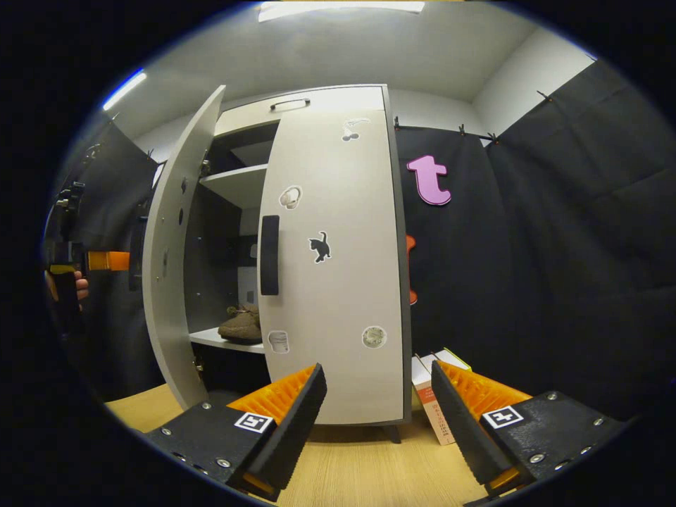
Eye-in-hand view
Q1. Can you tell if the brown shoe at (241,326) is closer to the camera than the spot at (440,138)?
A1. Yes

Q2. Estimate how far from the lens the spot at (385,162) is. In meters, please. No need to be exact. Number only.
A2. 0.42

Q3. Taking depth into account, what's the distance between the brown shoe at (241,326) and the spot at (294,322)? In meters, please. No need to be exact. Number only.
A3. 0.13

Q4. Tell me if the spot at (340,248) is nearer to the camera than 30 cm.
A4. No

